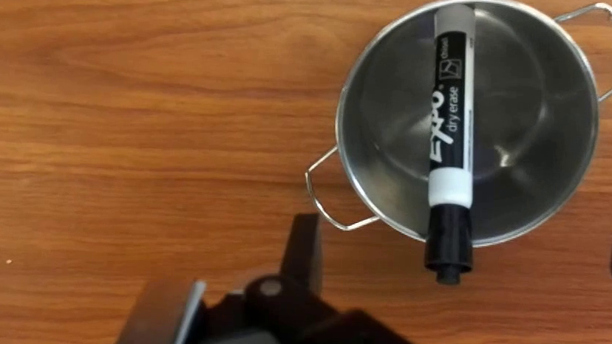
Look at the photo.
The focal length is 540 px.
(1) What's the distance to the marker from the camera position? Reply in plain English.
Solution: Its depth is about 209 millimeters.
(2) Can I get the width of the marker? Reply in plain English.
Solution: I'd say 16 millimeters.
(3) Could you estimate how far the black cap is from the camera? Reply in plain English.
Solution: It's roughly 191 millimeters from the lens.
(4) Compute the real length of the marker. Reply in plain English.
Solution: Around 103 millimeters, longest side.
